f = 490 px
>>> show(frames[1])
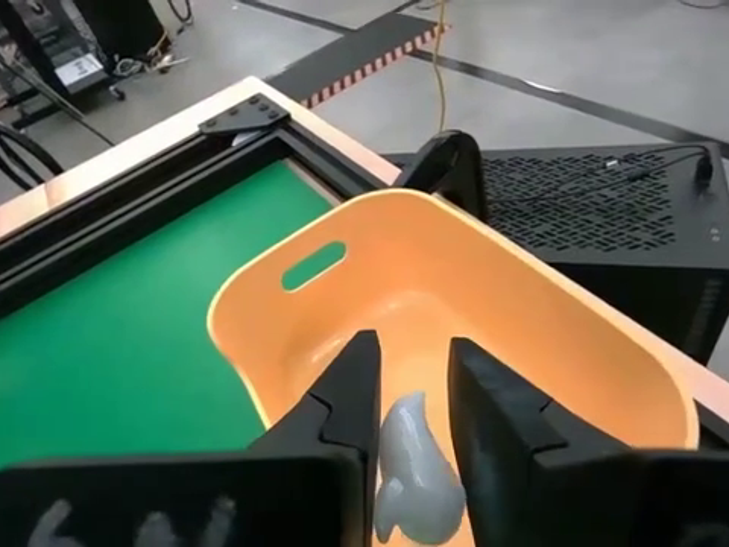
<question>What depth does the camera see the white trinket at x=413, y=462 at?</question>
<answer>9.7 cm.</answer>
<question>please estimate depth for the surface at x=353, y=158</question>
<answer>33.8 cm.</answer>
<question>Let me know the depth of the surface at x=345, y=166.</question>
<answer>32.4 cm.</answer>
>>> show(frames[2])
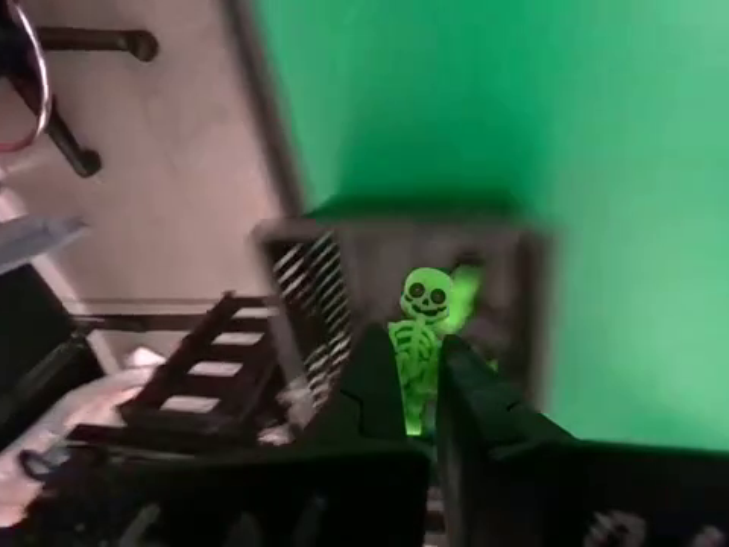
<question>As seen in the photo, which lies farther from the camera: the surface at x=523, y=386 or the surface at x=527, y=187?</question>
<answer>The surface at x=523, y=386.</answer>
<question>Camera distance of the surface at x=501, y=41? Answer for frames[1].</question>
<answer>217.7 cm.</answer>
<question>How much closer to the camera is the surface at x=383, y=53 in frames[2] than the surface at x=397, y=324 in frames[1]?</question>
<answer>4.1 cm.</answer>
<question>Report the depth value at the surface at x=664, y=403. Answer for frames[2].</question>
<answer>25.7 cm.</answer>
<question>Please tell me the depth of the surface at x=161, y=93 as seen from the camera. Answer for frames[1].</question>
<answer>267.7 cm.</answer>
